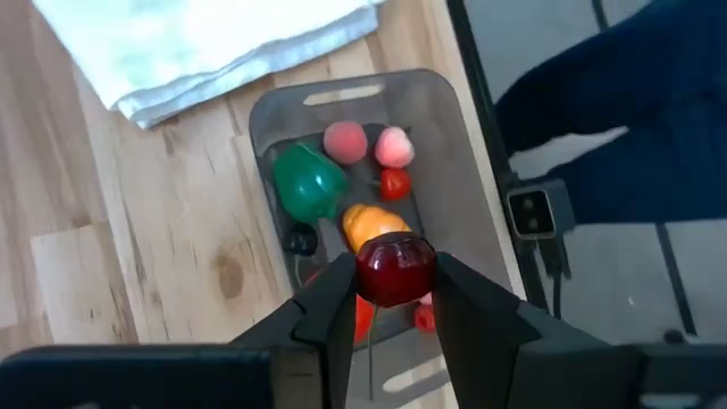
In camera coordinates, the red tomato at pixel (394, 176) has a depth of 29 centimetres.
